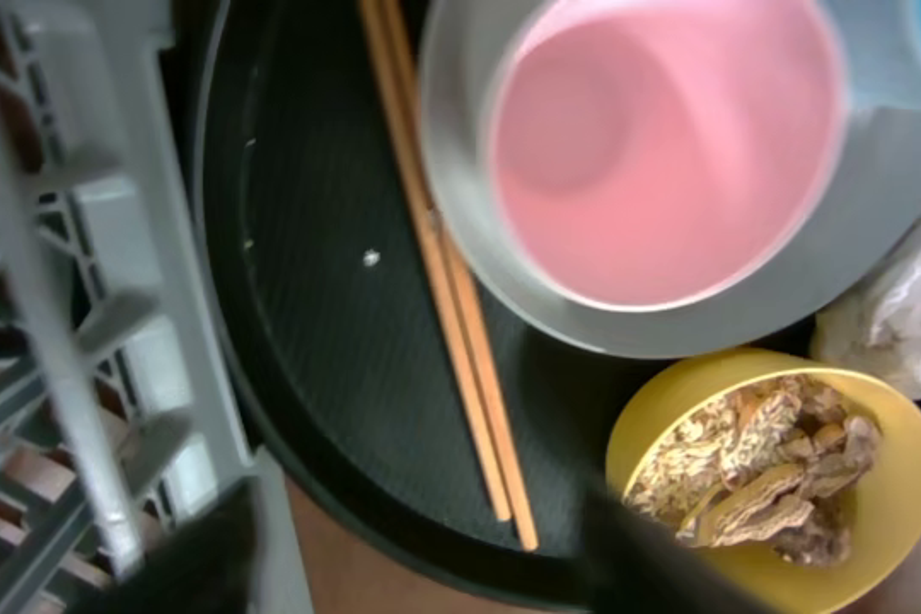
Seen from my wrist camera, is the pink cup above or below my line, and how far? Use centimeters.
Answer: up: 4.5
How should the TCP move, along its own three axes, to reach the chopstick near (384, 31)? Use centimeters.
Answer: left: 1.2, up: 7.4, forward: 13.9
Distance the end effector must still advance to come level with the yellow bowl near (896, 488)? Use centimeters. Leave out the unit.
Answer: 9.1
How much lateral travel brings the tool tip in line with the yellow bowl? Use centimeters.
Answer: right: 18.5
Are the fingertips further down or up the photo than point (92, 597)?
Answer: up
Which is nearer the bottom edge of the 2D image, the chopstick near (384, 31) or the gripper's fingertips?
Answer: the gripper's fingertips
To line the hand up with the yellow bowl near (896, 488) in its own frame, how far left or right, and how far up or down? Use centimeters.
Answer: right: 18.5, down: 8.5
